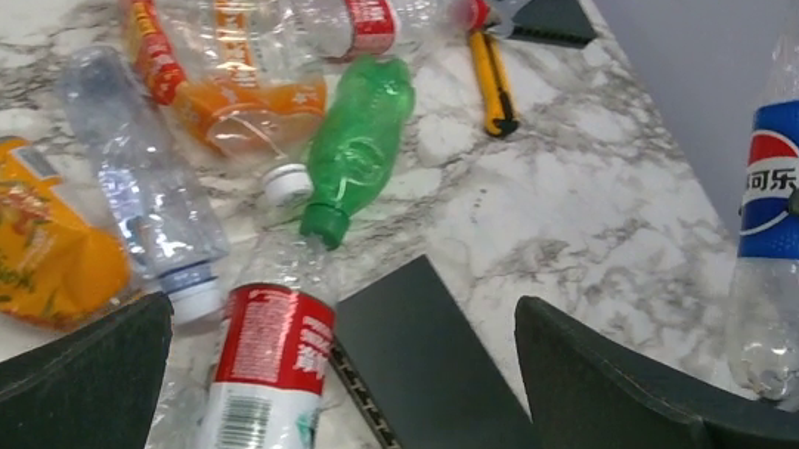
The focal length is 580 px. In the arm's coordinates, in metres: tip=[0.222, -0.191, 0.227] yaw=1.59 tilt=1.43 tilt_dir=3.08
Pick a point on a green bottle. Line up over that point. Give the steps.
Green bottle: pixel (355, 146)
Spot straight below the gripper: (174, 440)
Error right in the picture ≈ 0.081 m
Error up in the picture ≈ 0.192 m
Picture right, in the arm's axes = (cos(yaw), sin(yaw)) = (cos(1.59), sin(1.59)) = (-0.019, 1.000)
Picture up, in the arm's axes = (-sin(yaw), cos(yaw)) = (-1.000, -0.019)
Move = error right · picture right + error up · picture up = 0.081 · (-0.019, 1.000) + 0.192 · (-1.000, -0.019) = (-0.194, 0.077) m
Target = tip + move = (0.222, -0.191) + (-0.194, 0.077) = (0.028, -0.114) m
Distance to move = √((-0.194)² + 0.077²) = 0.209 m
Lined up before moving (within 0.02 m)? 0.209 ≥ 0.02, so no
